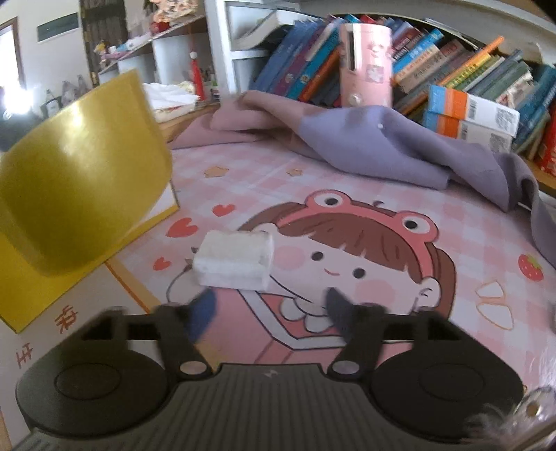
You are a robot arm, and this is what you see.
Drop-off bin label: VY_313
(1) Relative to the camera, is the spot at (253,175) farther off than the spot at (383,147)?
Solution: yes
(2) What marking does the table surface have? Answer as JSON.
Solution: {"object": "table surface", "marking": "wood grain"}
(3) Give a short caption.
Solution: Gripper approaching a tabletop block
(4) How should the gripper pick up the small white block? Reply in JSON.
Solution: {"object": "small white block", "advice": "close the fingers gently on two opposite sides, then lift straight up"}
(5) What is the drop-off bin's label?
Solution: The drop-off bin's label is VY_313.
(6) How far from the camera would you say the white charger block at (235,260) is? Use mm.
Solution: 161 mm
